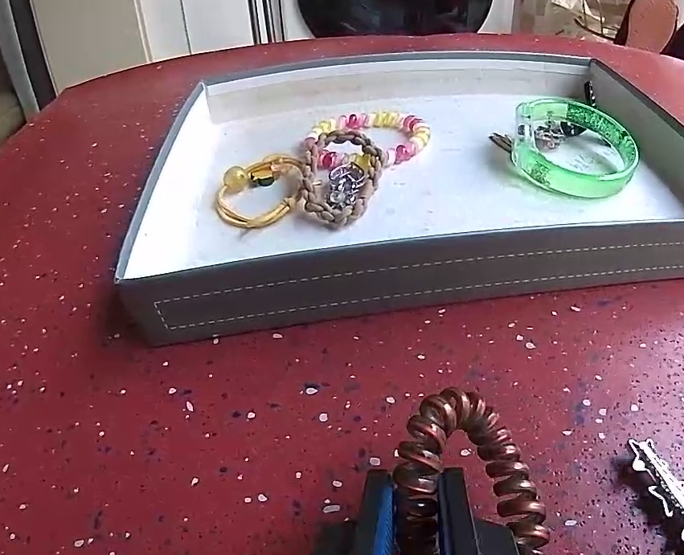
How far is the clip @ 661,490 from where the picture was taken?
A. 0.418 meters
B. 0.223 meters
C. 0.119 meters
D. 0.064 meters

C.

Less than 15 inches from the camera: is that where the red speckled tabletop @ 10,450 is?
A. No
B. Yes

B.

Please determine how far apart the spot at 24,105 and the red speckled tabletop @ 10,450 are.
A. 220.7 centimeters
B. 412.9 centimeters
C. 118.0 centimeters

C.

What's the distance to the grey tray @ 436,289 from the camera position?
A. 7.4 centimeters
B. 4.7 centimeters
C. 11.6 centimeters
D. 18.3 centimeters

D.

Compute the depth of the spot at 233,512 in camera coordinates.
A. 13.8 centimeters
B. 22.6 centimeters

A.

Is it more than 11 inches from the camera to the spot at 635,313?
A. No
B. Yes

A.

